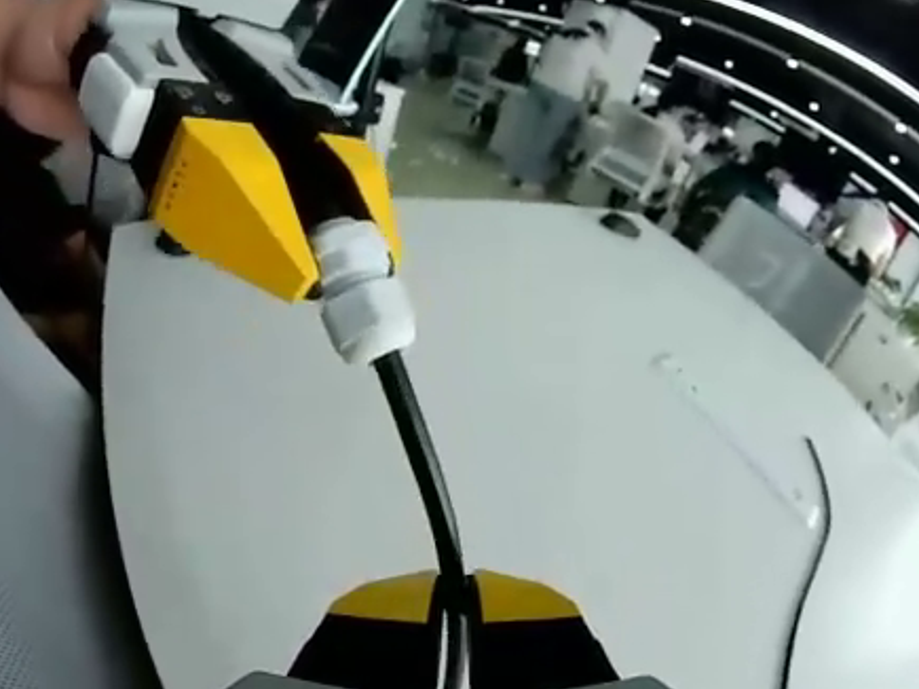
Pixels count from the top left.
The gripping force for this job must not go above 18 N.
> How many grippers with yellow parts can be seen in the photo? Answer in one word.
Two
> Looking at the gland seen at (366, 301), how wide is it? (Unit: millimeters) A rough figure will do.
18 mm.
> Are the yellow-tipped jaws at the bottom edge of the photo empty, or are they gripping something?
They are gripping something.
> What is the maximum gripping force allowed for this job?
The maximum gripping force allowed is 18 N.
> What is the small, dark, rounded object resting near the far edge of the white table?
A computer mouse
